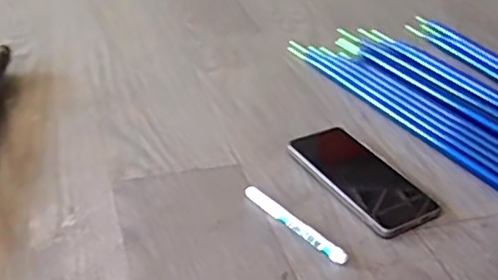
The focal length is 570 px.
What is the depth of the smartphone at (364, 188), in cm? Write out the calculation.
Edge pixels: (301, 136), (417, 226)
Real size across the line of sight ≈ 14.6 cm
Size in pixels = √((417 − 301)² + (226 − 136)²) = 147 px
Depth = focal length × real size ÷ size in pixels = 570 × 14.6 ÷ 147 = 56.6 cm
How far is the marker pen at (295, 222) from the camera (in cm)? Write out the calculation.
Edge pixels: (244, 189), (347, 262)
Real size across the line of sight ≈ 11.3 cm
Size in pixels = √((347 − 244)² + (262 − 189)²) = 126 px
Depth = focal length × real size ÷ size in pixels = 570 × 11.3 ÷ 126 = 51.1 cm
